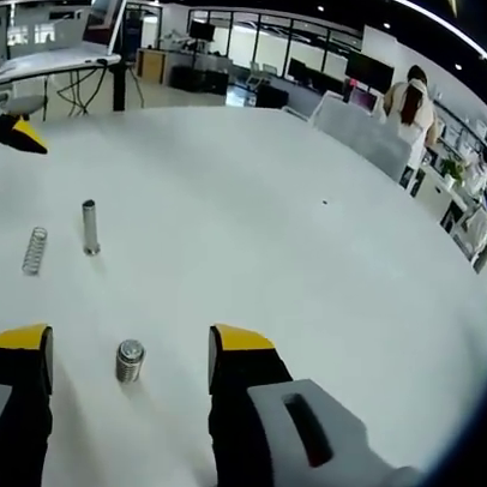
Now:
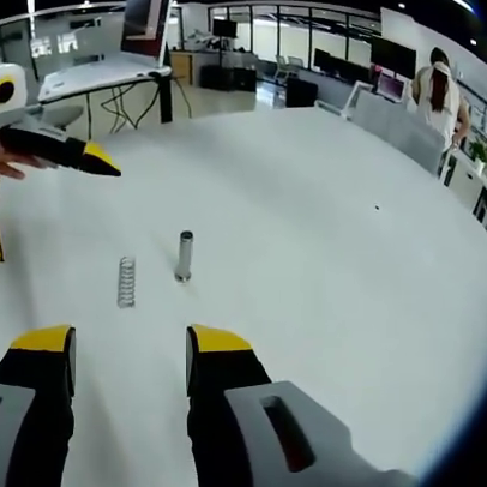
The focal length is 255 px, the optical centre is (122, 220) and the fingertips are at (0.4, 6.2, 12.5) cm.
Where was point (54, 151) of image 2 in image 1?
out of view
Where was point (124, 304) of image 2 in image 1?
[28, 272]
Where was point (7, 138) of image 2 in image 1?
out of view
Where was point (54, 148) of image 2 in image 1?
out of view
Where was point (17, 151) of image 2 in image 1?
out of view
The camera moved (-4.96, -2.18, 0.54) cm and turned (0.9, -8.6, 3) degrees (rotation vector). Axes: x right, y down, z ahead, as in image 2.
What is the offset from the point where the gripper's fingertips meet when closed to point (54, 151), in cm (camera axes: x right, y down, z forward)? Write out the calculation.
Match in image 1: out of view, so can't triangulate
Depth: about 25.9 cm
Right of the camera: about -7.2 cm
Down from the camera: about -7.3 cm
From the fingertips = (right, down, depth) - fingertips = (-7.2, -7.3, 25.9) - (0.4, 6.2, 12.5) = (-7.6, -13.5, 13.4) cm
Between the fingers? no
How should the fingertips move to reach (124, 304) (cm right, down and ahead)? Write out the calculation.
Match in image 1: (28, 272)
Lens distortion: too large to triangulate
Depth: about 22.8 cm
Right of the camera: about 0.2 cm
Down from the camera: about 7.9 cm
From the fingertips = (right, down, depth) - fingertips = (0.2, 7.9, 22.8) - (0.4, 6.2, 12.5) = (-0.2, 1.7, 10.3) cm
Between the fingers? no
